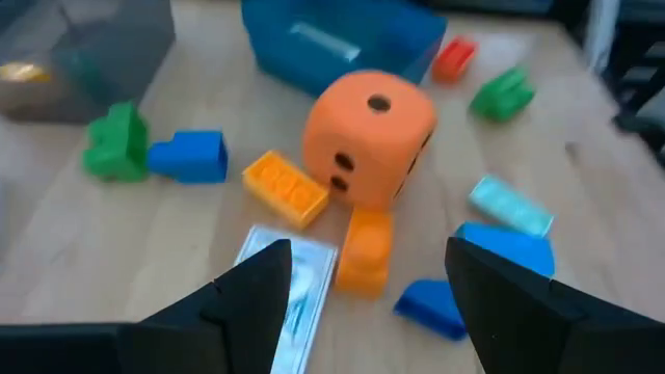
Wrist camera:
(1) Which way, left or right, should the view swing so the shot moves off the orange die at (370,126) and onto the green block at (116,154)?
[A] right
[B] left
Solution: [B] left
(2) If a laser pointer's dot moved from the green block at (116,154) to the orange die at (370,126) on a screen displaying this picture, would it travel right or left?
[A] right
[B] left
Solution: [A] right
